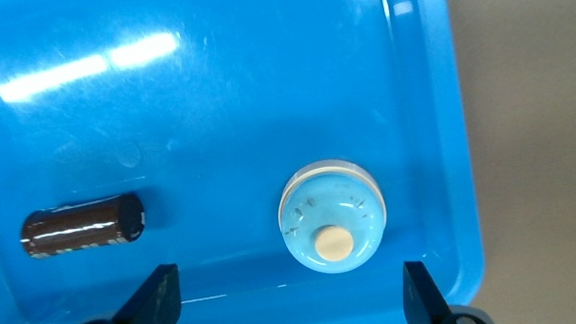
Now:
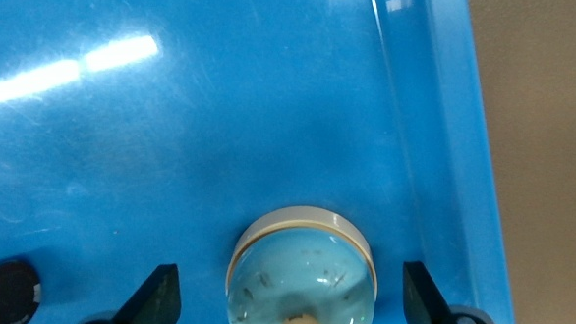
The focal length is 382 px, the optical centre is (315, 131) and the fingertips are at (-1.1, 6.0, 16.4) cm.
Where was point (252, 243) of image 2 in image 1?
[298, 182]
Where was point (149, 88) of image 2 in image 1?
[227, 72]
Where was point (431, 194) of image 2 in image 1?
[425, 164]
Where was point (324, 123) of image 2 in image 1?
[350, 100]
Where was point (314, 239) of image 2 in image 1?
[342, 178]
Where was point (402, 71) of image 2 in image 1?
[405, 59]
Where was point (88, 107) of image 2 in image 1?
[186, 85]
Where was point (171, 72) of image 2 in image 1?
[241, 60]
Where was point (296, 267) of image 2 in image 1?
[331, 194]
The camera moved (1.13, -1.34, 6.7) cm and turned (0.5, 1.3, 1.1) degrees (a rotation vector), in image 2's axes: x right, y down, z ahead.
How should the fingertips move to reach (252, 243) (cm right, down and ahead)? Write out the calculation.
Match in image 1: (298, 182)
Lens distortion: small
Without the rotation = (298, 182) rotated by (-0.5, -1.3, -1.1) degrees = (290, 186)
Parallax in y = 186 − 243 = -57 px
Pixels from centre = 186 − 131 = 55 px
Depth = (focal length × move down − pixels from centre × move ahead) / parallax = (382 × (-1.34) − 55 × 6.7) / (-57) = (-511.88 − 368.5) / (-57) = -880.38 / (-57) = 15.4 cm
Right of the camera = (x − centre x) × depth / focal length = (252 − 315) × 15.4 / 382 = -2.5 cm
Down from the camera = (y − centre y) × depth / focal length = (243 − 131) × 15.4 / 382 = 4.5 cm
Offset = (right, down, depth) − fingertips = (-2.5, 4.5, 15.4) − (-1.1, 6.0, 16.4) = (-1.4, -1.5, -1.0) cm
Between the fingers? maybe
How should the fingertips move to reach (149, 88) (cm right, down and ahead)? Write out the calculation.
Match in image 1: (227, 72)
Lens distortion: small
Without the rotation = (227, 72) rotated by (-0.5, -1.3, -1.1) degrees = (217, 77)
Parallax in x = 217 − 149 = 68 px
Pixels from centre = 217 − 315 = -98 px
Depth = (focal length × move right − pixels from centre × move ahead) / parallax = (382 × 1.13 − (-98) × 6.7) / 68 = (431.66 − (-656.6)) / 68 = 1088.26 / 68 = 16.0 cm
Right of the camera = (x − centre x) × depth / focal length = (149 − 315) × 16.0 / 382 = -7.0 cm
Down from the camera = (y − centre y) × depth / focal length = (88 − 131) × 16.0 / 382 = -1.8 cm
Offset = (right, down, depth) − fingertips = (-7.0, -1.8, 16.0) − (-1.1, 6.0, 16.4) = (-5.9, -7.8, -0.4) cm
Between the fingers? no
